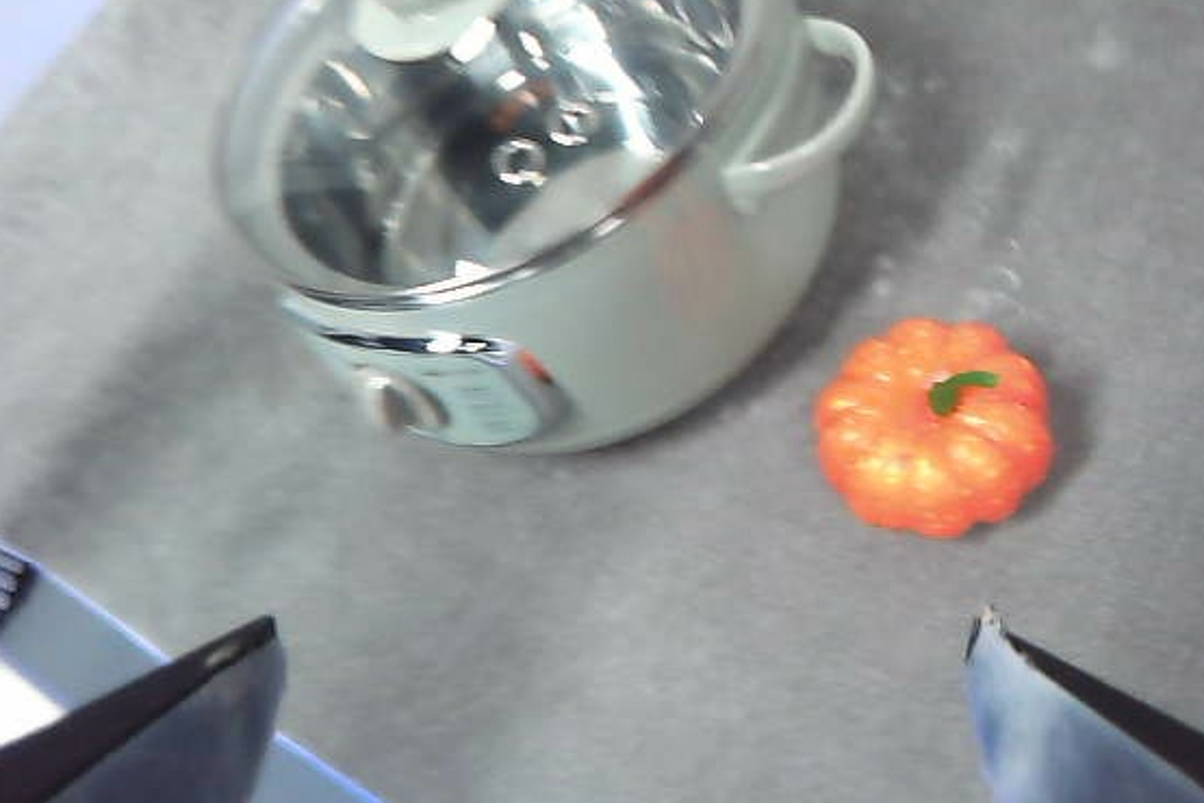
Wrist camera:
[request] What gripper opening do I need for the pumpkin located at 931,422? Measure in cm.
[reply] 8.1 cm.
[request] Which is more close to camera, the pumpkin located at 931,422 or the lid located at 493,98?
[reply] The pumpkin.
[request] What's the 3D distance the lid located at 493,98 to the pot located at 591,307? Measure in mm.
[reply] 198 mm.
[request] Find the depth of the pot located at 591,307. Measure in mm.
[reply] 339 mm.
